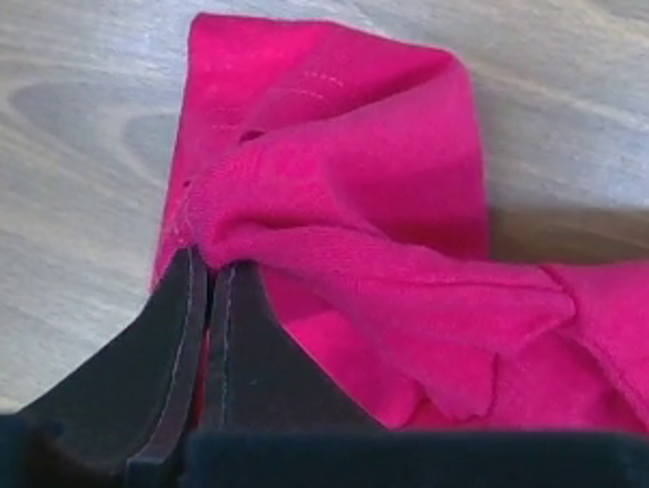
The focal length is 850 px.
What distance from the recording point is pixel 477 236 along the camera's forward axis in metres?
0.227

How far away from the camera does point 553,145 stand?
23.4 cm

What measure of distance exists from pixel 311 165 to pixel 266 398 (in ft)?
0.309

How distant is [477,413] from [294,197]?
0.328ft

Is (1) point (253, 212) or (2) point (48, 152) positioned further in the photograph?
(2) point (48, 152)

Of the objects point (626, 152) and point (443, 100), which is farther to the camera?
point (626, 152)

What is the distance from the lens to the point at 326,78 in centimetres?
22.1

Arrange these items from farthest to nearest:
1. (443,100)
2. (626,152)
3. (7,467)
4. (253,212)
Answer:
(626,152) > (443,100) > (253,212) > (7,467)

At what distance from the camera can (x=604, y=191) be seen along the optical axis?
0.771 feet

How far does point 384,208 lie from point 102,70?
3.70 inches

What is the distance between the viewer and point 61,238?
24.7cm

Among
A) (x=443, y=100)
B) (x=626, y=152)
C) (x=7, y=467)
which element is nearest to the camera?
(x=7, y=467)

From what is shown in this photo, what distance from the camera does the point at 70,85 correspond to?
24.0 centimetres

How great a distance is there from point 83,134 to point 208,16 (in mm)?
51

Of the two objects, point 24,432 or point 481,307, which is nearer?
point 24,432

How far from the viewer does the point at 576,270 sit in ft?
0.753

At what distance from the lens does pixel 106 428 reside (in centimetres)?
7.5

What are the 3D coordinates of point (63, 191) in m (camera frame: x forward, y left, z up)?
(0.245, 0.078, 0.016)

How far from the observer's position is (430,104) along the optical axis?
0.211 metres

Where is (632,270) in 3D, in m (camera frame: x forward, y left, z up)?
(0.228, -0.080, -0.006)

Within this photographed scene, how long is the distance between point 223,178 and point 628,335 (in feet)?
0.411

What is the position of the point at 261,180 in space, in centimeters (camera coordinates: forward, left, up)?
(16.2, 1.2, 1.2)

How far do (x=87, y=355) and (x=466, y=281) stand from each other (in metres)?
0.116
